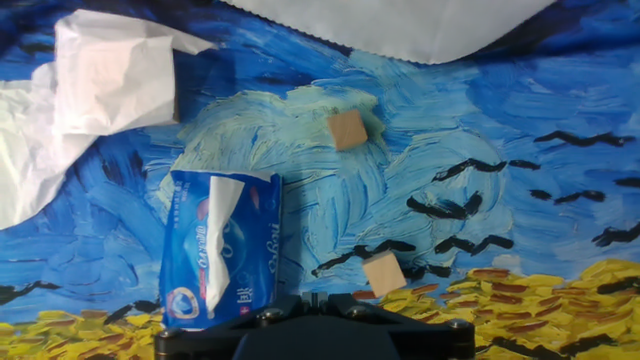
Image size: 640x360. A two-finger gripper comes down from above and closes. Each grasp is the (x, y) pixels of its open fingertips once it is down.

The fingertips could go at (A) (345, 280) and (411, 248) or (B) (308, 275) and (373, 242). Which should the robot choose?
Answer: A

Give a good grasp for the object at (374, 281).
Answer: [[356, 283], [406, 259]]

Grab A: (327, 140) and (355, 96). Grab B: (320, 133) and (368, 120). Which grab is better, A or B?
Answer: B

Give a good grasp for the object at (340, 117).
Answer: [[319, 140], [372, 124]]

